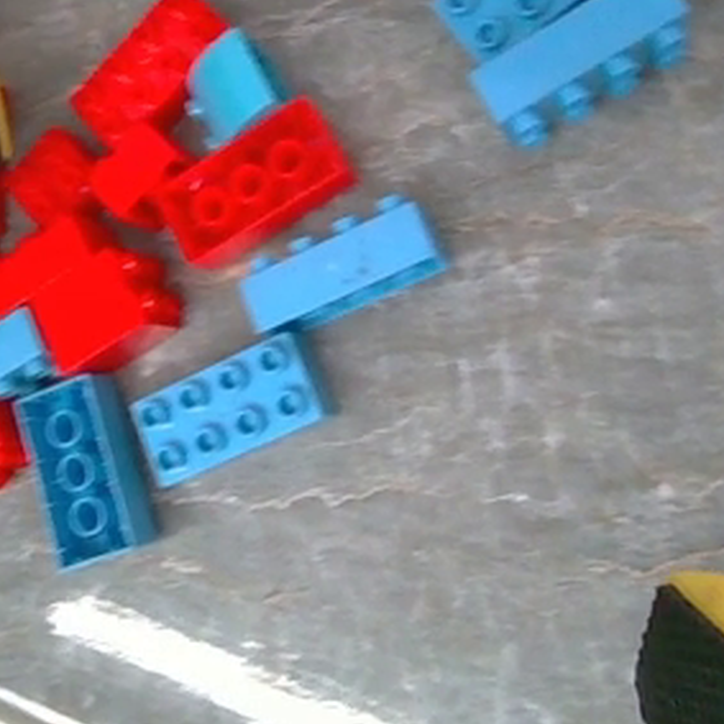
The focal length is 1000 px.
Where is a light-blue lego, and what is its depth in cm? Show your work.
Location: (625, 31)
Edge pixels: (492, 116), (685, 0)
Span in the image = sqrt((685 - 492)^2 + (116 - 0)^2) = 225 px
Actual span: about 6.4 cm
Distance = focal length * actual span / span in the image = 1000 * 6.4 / 225 = 28.4 cm
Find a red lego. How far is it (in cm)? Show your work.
Location: (285, 165)
Edge pixels: (176, 237), (334, 134)
Span in the image = sqrt((334 - 176)^2 + (237 - 134)^2) = 189 px
Actual span: about 6.7 cm
Distance = focal length * actual span / span in the image = 1000 * 6.7 / 189 = 35.4 cm
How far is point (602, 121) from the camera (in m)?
0.33
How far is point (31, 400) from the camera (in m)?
0.36
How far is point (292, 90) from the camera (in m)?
0.37
